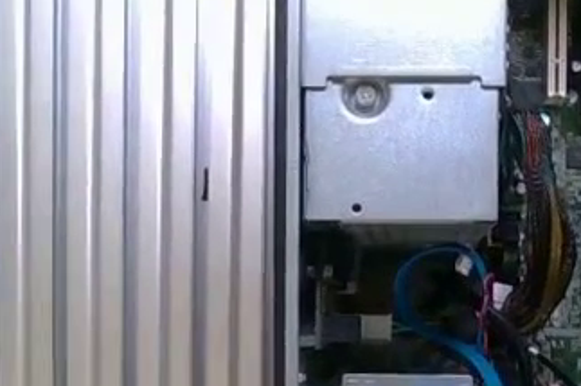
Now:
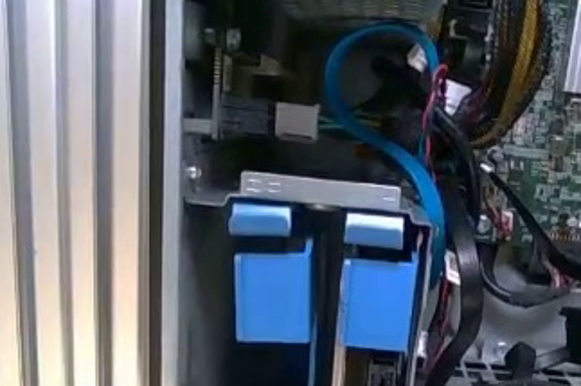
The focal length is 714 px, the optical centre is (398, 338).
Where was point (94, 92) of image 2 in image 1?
[191, 316]
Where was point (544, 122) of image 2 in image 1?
[576, 306]
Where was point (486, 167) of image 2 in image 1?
[533, 350]
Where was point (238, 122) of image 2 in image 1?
[334, 335]
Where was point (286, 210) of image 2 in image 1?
out of view
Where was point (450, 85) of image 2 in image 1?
[496, 285]
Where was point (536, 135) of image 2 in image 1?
[571, 317]
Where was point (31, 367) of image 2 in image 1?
out of view
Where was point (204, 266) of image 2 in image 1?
out of view
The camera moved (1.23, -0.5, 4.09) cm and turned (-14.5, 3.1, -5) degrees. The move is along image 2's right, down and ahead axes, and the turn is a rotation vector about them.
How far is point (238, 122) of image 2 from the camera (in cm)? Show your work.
In image 1: (334, 335)
Lens distortion: small
With the camera's turn undone = (334, 335) rotated by (14.5, -3.1, 5) degrees = (300, 142)
Parallax in x = 300 - 238 = 62 px
Pixels from centre = 300 - 398 = -98 px
Depth = (focal length * move right - pixels from centre * move ahead) / parallax = (714 * 1.23 - (-98) * 4.09) / 62 = (878.22 - (-400.82)) / 62 = 1279.04 / 62 = 20.6 cm
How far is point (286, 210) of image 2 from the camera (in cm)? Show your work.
In image 1: out of view, so can't triangulate
Depth by eye: about 19.5 cm
